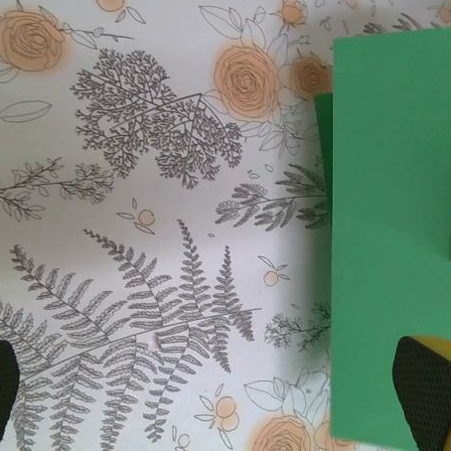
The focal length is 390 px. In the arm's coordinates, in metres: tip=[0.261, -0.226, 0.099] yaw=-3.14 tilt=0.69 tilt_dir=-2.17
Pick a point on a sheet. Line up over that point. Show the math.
Sheet: at (412, 173)
Where the gripper would land: (122, 309)
Offset right in the image: about 0.121 m
Offset up in the image: about 0.059 m
Image right, in the arm's axes = (cos(yaw), sin(yaw)) = (cos(-3.14), sin(-3.14)) = (-1.000, -0.002)
Image up, in the arm's axes = (-sin(yaw), cos(yaw)) = (0.002, -1.000)
Move = offset right * image right + offset up * image up = 0.121 * (-1.000, -0.002) + 0.059 * (0.002, -1.000) = (-0.121, -0.059) m
Goal = tip + move = (0.261, -0.226) + (-0.121, -0.059) = (0.140, -0.285) m
Length of the move = sqrt((-0.121)^2 + (-0.059)^2) = 0.135 m
Lined up before moving (within 0.02 m)? 0.135 >= 0.02, so no
